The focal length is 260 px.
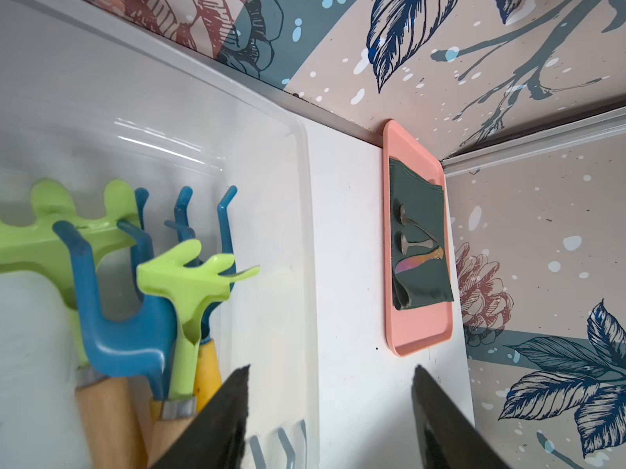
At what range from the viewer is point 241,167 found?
259 mm

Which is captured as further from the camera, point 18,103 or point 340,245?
point 340,245

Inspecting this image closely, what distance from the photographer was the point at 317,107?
14.87 inches

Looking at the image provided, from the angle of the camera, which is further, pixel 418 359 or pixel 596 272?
pixel 596 272

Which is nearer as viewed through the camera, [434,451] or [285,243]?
[434,451]

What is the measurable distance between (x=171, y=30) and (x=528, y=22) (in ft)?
1.301

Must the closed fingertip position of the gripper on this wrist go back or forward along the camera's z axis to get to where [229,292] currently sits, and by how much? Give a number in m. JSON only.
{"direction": "forward", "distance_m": 0.105}

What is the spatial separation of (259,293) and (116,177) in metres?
0.141

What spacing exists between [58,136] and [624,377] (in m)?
0.931

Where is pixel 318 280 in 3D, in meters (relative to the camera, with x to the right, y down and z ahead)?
(0.008, 0.050, 0.316)

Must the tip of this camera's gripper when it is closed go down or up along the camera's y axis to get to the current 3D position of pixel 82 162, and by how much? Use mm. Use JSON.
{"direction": "up", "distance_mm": 92}

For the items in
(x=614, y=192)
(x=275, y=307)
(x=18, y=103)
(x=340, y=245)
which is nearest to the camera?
(x=18, y=103)

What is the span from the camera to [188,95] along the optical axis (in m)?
0.230

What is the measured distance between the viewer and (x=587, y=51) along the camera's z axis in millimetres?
355

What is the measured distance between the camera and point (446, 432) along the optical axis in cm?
6.7

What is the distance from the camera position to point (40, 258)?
0.153 m

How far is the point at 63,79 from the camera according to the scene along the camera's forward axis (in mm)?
176

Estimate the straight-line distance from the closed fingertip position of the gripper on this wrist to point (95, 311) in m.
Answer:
0.115

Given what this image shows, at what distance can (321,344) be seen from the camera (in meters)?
0.308

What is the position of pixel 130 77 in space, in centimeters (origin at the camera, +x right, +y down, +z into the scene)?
(-13.4, -10.8, 20.1)

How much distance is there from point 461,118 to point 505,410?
0.703m

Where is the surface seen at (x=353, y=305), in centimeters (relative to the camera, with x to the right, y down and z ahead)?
(5.6, 9.0, 35.6)

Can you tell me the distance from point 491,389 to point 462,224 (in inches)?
16.64

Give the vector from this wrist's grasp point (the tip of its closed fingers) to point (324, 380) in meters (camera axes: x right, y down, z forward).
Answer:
(0.008, 0.109, 0.211)

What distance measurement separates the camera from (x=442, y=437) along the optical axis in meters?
0.070

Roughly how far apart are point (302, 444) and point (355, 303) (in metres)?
0.158

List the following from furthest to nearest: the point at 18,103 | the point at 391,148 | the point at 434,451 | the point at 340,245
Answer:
the point at 391,148, the point at 340,245, the point at 18,103, the point at 434,451
